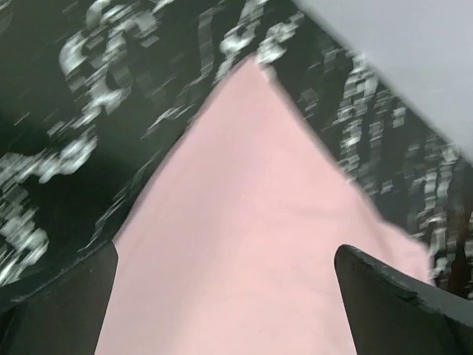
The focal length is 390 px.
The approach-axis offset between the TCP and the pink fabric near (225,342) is 0.05 metres.
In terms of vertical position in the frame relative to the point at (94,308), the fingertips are further up.
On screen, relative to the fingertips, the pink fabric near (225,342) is lower.
